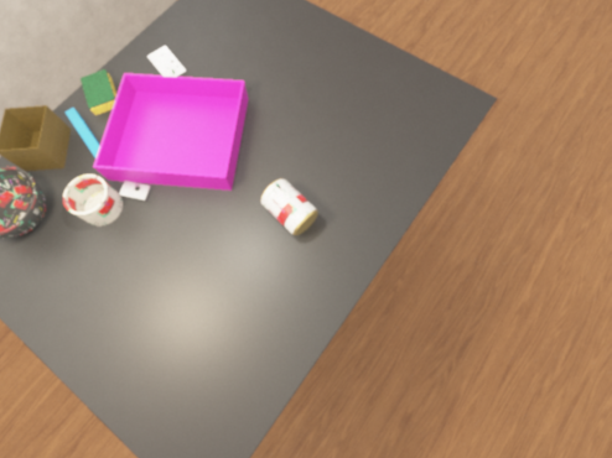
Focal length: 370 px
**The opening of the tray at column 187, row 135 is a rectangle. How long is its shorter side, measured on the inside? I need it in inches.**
10.0 inches

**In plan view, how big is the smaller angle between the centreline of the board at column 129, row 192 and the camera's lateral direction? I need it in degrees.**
13 degrees

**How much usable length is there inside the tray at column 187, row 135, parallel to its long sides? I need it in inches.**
11.6 inches

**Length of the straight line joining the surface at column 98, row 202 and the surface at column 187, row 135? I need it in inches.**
10.3 inches

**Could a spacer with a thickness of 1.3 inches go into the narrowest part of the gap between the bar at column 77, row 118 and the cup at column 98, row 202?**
Yes

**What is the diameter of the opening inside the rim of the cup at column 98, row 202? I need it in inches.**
3.3 inches

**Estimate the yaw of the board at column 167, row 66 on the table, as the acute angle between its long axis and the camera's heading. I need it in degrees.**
36 degrees

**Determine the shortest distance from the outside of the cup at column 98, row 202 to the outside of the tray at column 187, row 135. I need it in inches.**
0.9 inches

